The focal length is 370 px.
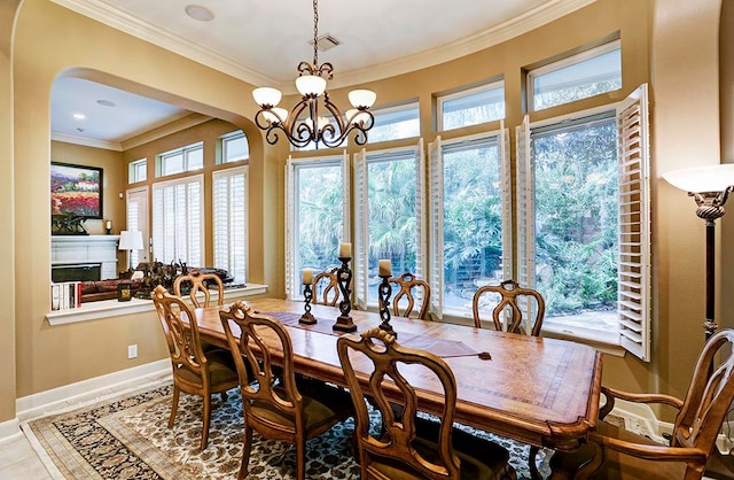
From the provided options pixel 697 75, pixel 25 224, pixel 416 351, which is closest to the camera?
pixel 416 351

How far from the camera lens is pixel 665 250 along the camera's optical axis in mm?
2639

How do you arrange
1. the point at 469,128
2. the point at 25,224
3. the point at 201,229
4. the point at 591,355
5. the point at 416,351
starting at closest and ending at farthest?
the point at 416,351 < the point at 591,355 < the point at 25,224 < the point at 469,128 < the point at 201,229

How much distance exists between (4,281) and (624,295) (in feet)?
15.0

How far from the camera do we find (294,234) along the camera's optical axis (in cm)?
497

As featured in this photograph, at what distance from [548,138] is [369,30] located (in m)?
2.01

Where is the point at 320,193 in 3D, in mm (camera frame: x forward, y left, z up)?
(4891, 619, 619)

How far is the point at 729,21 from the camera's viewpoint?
8.13 feet

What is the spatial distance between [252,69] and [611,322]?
15.2 ft

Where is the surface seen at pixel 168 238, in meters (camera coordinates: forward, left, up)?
(6.82, 3.70, 0.03)

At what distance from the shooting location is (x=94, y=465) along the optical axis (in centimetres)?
232

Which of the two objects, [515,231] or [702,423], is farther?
[515,231]

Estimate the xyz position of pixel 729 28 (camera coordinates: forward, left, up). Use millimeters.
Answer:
(2477, -2449, 1428)

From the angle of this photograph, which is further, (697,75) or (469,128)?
(469,128)

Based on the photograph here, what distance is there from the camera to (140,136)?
7297mm

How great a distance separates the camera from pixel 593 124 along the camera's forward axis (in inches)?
123

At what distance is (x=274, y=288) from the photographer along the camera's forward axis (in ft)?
16.5

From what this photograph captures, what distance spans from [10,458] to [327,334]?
7.27 feet

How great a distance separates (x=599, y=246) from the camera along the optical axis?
10.3 feet

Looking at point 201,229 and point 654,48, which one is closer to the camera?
point 654,48

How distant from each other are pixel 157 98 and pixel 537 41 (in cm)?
387

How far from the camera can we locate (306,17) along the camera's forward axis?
11.1 ft

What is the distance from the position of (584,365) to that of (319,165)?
3.83 metres
